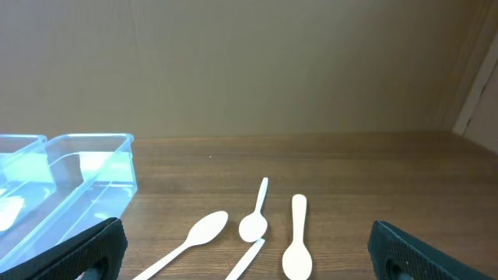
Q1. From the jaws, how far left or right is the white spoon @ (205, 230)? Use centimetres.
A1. Left: 5.8 centimetres.

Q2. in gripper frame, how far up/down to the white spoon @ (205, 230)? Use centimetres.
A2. Down: 18.4 centimetres.

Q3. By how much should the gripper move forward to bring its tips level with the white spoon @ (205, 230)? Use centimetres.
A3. 18.8 centimetres.

